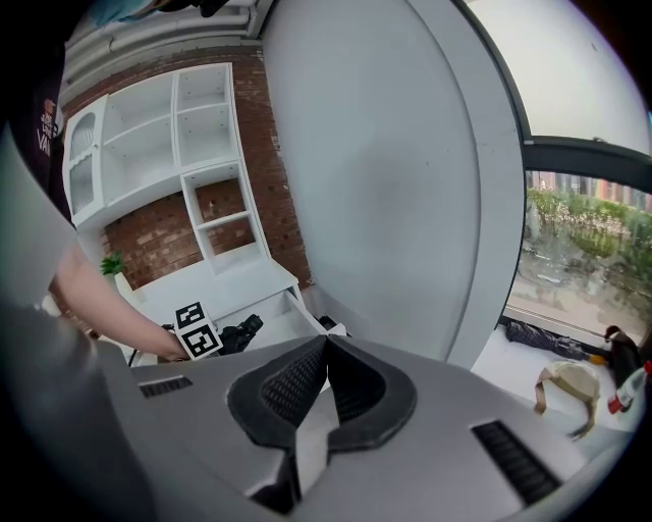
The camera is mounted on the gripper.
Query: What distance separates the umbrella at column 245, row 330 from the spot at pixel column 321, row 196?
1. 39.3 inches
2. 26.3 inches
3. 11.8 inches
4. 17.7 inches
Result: 2
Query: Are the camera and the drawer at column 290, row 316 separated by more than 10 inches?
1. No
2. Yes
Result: 2
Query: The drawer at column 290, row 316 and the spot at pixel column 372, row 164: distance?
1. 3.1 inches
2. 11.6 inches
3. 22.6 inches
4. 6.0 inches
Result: 3
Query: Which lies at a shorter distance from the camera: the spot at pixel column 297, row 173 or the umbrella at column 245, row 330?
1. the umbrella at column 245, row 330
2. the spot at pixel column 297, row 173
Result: 1
